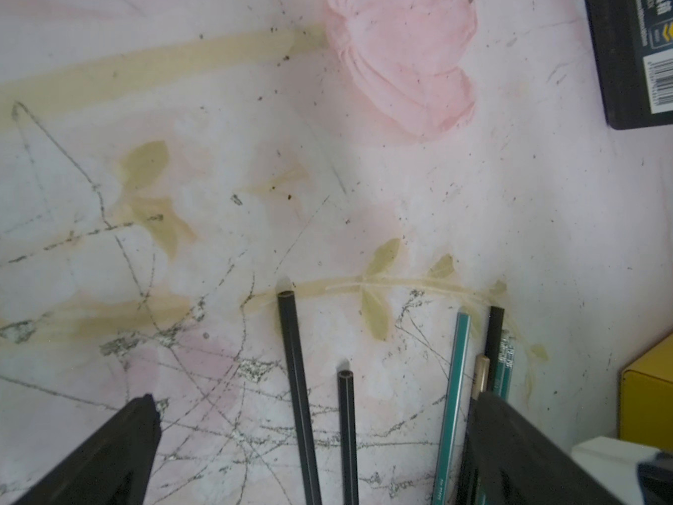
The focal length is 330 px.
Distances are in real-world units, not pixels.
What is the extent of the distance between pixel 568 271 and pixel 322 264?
230 millimetres

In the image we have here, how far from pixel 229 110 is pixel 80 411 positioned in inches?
4.33

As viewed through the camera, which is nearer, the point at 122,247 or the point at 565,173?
the point at 122,247

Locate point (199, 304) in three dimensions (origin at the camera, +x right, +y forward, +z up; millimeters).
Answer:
(-52, 126, -18)

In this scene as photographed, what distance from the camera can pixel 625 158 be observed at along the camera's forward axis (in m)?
0.325

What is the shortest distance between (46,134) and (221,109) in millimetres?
55

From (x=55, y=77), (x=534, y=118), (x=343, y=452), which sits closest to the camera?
(x=55, y=77)

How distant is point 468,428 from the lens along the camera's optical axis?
22.2 centimetres

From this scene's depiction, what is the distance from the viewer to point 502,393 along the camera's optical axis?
9.26 inches

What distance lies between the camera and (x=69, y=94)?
3.79 inches

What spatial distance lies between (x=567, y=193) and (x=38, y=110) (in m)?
0.323

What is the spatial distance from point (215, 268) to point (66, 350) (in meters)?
0.051

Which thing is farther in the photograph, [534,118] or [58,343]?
[534,118]

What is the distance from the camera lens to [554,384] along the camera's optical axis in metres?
0.283

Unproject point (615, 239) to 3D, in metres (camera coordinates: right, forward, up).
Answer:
(0.254, 0.324, 0.012)

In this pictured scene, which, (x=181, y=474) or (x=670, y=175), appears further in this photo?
(x=670, y=175)

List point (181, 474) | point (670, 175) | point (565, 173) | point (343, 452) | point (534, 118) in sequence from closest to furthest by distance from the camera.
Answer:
point (181, 474) → point (343, 452) → point (534, 118) → point (565, 173) → point (670, 175)

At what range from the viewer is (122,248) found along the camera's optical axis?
0.359ft

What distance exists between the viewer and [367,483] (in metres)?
0.182

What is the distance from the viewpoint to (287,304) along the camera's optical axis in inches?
5.56

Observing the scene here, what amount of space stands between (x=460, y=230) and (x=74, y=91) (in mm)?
193

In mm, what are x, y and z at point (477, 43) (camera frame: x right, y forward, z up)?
(84, 198, 118)

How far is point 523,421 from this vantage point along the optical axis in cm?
8.6
